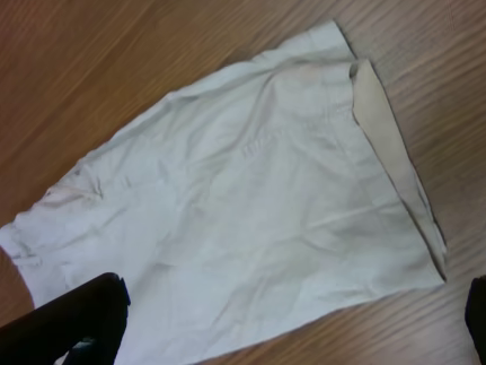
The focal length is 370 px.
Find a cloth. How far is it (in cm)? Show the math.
Position in the image: (236, 202)
Edges: (163, 98), (260, 340)
Size in the image = √((260 − 163)² + (340 − 98)²) = 261 px
True size ≈ 28.7 cm
Depth = focal length × true size ÷ size in the image = 370 × 28.7 ÷ 261 = 40.7 cm
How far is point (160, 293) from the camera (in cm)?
42.2
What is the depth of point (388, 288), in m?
0.363
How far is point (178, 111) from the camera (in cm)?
40.5
